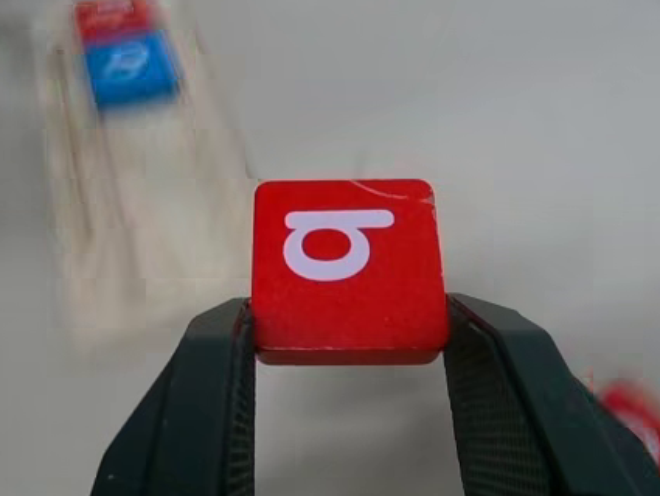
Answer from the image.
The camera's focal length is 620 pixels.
Q1. From the camera's view, which side of the red letter block near 348,269 should I push, right or left, to slide it away from the blue block near 131,70?
A: right
B: left
A1. B

Q2. Suppose each object is pasted where the other one was. Is the red letter block near 348,269 now to the right or left of the blue block near 131,70?
A: right
B: left
A2. B

Q3. Were both items moved onto the same ray from the camera without changing their distances, which would be the occluded one, the red tile near 120,13 or the red letter block near 348,269?
A: the red letter block
B: the red tile
A3. B

